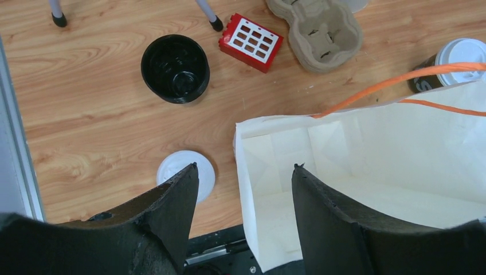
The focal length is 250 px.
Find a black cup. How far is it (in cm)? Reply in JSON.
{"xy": [174, 59], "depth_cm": 38.4}
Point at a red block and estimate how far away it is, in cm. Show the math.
Position in the image: (250, 42)
Opposite edges: (225, 30), (274, 55)
Size in pixels = √((274 - 225)² + (55 - 30)²) = 55 px
True size ≈ 9.6 cm
Depth = focal length × true size / size in pixels = 250 × 9.6 / 55 = 43.6 cm
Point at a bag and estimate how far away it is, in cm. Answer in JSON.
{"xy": [427, 194], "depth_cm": 27.7}
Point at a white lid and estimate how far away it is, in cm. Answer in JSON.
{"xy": [179, 158], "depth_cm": 41.6}
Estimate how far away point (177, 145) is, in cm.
44.8
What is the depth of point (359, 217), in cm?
7.3
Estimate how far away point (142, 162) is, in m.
0.44
